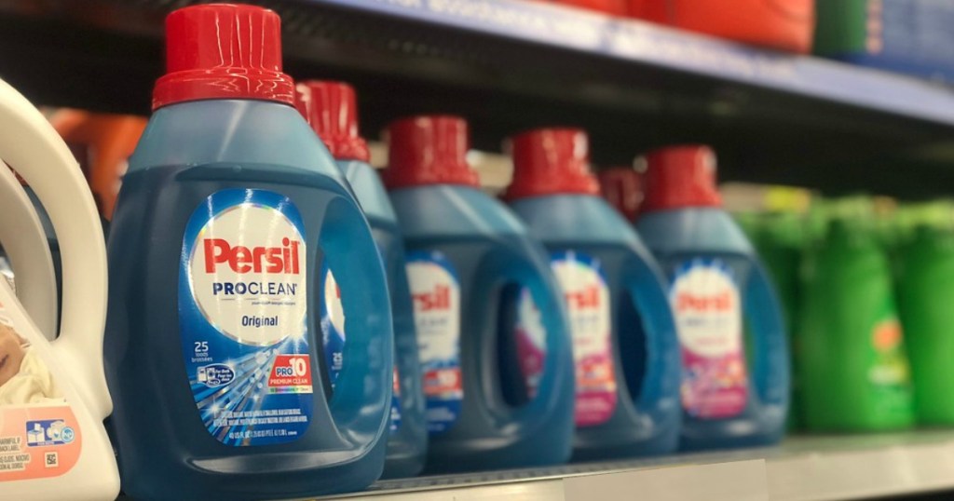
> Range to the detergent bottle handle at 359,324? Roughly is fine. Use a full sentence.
The distance from the camera to the detergent bottle handle at 359,324 is 99 cm.
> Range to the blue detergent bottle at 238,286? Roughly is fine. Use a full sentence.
The distance from the camera to the blue detergent bottle at 238,286 is 93 cm.
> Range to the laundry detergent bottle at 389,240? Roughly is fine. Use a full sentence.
The distance from the camera to the laundry detergent bottle at 389,240 is 106 cm.
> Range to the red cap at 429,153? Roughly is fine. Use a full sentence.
The distance from the camera to the red cap at 429,153 is 114 cm.
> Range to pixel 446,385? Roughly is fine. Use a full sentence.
The distance from the camera to pixel 446,385 is 111 cm.
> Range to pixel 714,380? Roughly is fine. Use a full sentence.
The distance from the camera to pixel 714,380 is 126 cm.
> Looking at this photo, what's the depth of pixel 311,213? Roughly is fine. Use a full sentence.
The camera depth at pixel 311,213 is 96 cm.
